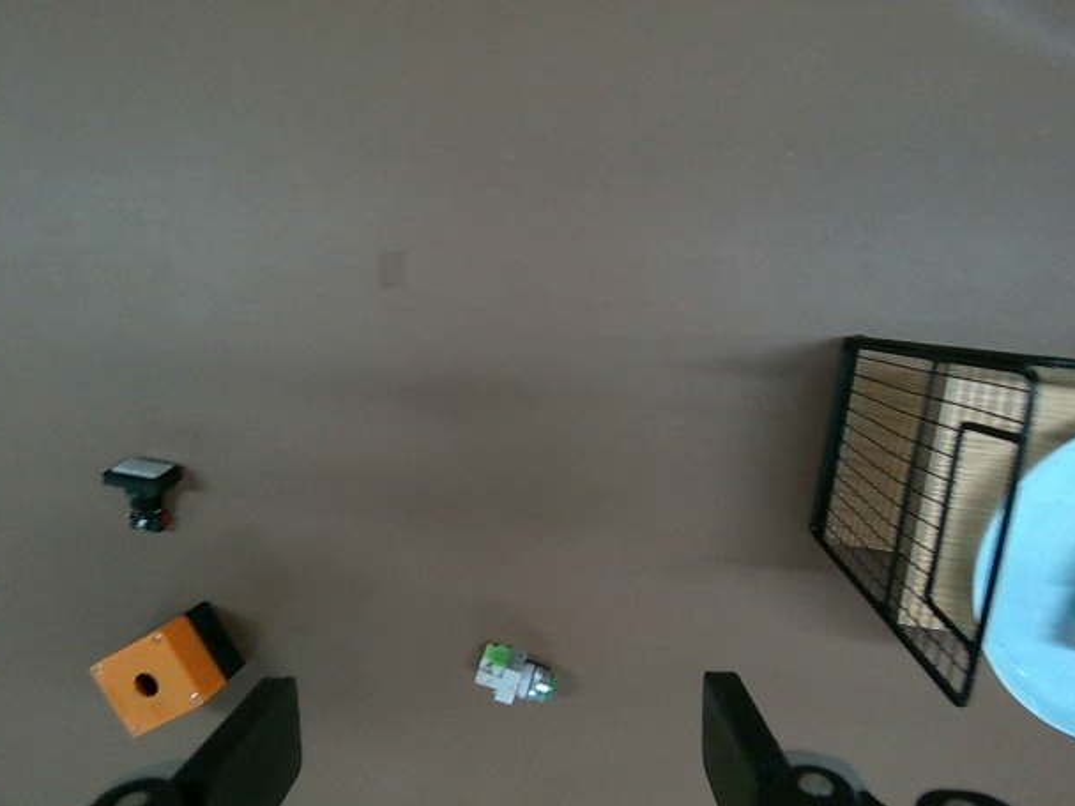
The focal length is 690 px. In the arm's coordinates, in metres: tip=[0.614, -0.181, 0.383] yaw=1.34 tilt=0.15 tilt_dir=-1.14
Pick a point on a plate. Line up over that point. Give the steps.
Plate: pixel (1059, 529)
Where the gripper would land: (595, 420)
Gap right in the image ≈ 0.255 m
Gap up in the image ≈ -0.032 m
Image right, in the arm's axes = (cos(yaw), sin(yaw)) = (cos(1.34), sin(1.34)) = (0.229, 0.973)
Image up, in the arm's axes = (-sin(yaw), cos(yaw)) = (-0.973, 0.229)
Move = gap right × image right + gap up × image up = 0.255 × (0.229, 0.973) + (-0.032) × (-0.973, 0.229) = (0.090, 0.241) m
Goal = tip + move = (0.614, -0.181) + (0.090, 0.241) = (0.704, 0.060) m
Length of the move = √(0.090² + 0.241²) = 0.257 m
Lined up already (within 0.02 m)? 0.257 ≥ 0.02, so no
